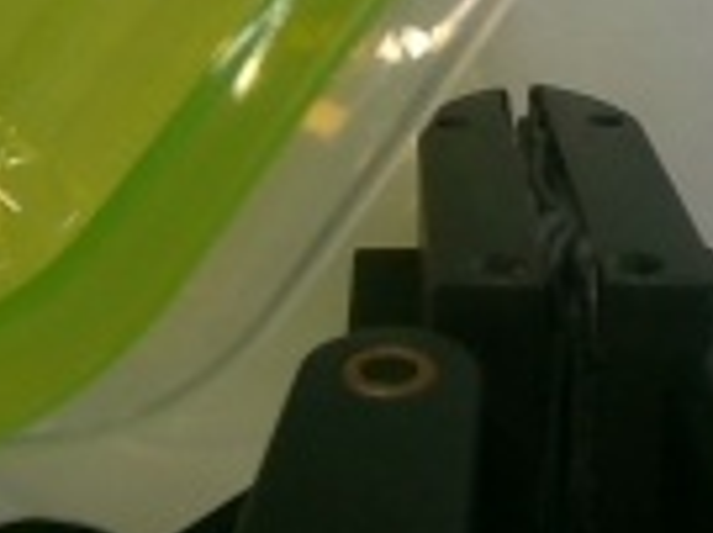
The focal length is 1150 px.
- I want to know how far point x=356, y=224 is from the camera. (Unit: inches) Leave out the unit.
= 5.0
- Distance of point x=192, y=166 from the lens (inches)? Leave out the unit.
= 5.3
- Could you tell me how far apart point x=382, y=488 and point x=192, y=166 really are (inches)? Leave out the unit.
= 3.1
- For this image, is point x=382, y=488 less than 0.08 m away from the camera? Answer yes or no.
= Yes.
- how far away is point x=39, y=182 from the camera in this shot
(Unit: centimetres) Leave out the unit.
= 15.2
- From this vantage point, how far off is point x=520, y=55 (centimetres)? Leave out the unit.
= 13.2
